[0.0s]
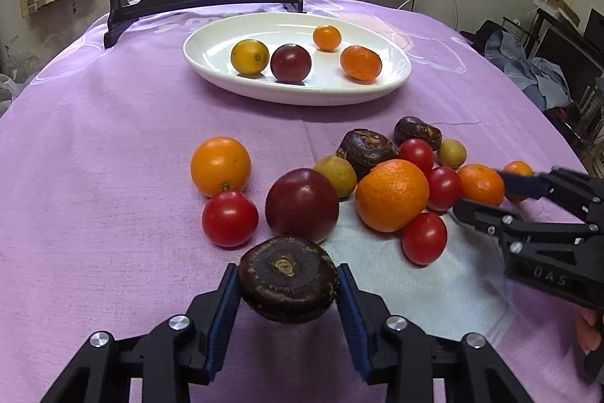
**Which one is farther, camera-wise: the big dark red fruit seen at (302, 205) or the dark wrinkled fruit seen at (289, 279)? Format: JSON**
{"value": "big dark red fruit"}

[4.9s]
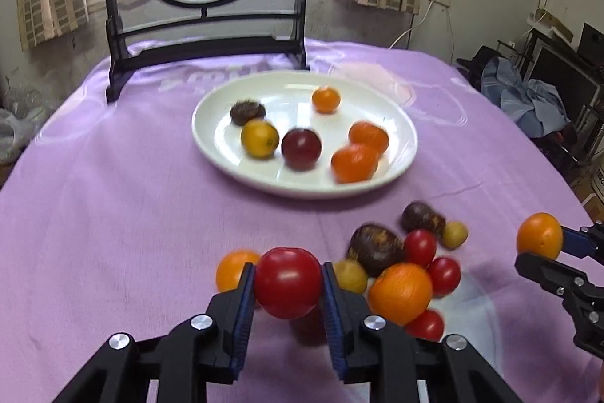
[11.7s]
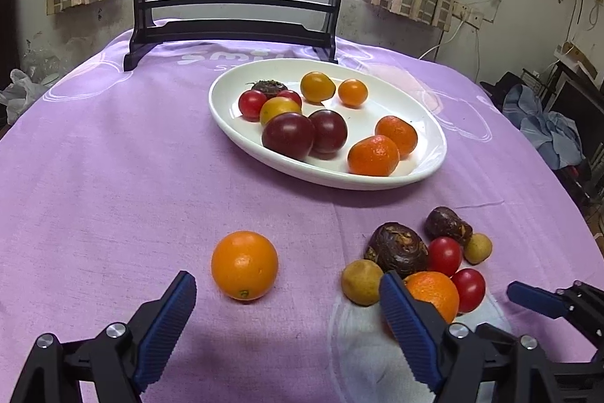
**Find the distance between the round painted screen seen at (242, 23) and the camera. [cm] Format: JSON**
{"value_cm": 39.6}

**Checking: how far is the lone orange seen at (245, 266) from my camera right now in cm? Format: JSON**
{"value_cm": 13.4}

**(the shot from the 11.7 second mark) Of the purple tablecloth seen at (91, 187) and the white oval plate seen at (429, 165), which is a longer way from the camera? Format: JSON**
{"value": "white oval plate"}

